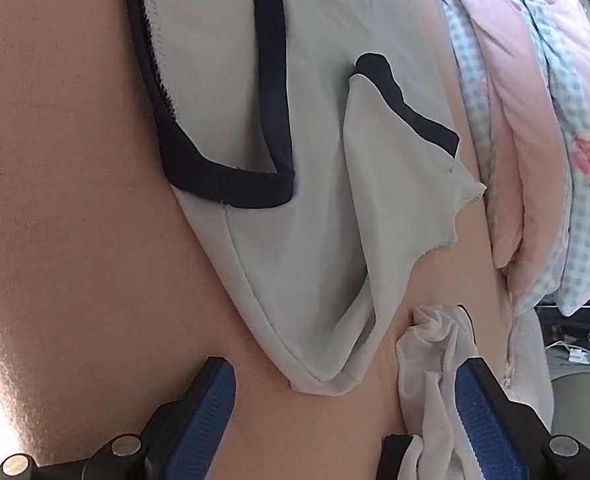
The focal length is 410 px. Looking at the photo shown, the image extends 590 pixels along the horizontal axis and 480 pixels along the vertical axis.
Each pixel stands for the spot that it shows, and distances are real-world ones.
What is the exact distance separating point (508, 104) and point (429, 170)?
63.6cm

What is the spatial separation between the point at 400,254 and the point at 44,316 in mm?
161

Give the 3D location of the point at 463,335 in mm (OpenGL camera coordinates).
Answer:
(112, -64, -253)

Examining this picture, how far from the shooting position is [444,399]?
0.222 m

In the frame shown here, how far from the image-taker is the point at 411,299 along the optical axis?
28.1 cm

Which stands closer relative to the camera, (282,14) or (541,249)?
(282,14)

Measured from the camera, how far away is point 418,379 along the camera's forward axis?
22.7 centimetres

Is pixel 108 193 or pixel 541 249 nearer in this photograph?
pixel 108 193

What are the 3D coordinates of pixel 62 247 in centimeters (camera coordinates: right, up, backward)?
(-5.3, -0.1, -8.3)

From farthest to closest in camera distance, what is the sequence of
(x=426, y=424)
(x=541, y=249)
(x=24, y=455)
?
1. (x=541, y=249)
2. (x=426, y=424)
3. (x=24, y=455)

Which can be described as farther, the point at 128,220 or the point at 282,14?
the point at 282,14

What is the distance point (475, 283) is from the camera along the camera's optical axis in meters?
0.534

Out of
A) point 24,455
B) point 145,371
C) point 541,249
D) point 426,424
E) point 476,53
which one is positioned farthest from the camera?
point 476,53

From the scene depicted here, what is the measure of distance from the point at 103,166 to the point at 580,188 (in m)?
0.877

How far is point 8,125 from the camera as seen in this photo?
2.88 inches

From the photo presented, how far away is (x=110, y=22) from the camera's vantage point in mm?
99

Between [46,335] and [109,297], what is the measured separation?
0.064 feet

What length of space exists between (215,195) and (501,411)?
91mm

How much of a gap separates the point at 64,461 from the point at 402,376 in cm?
20.3

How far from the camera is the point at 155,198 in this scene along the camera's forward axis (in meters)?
0.109

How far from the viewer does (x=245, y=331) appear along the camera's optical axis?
0.425 feet

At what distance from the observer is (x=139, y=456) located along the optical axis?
7.0 centimetres

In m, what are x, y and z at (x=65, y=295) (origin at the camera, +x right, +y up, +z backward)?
(-0.052, -0.012, -0.082)
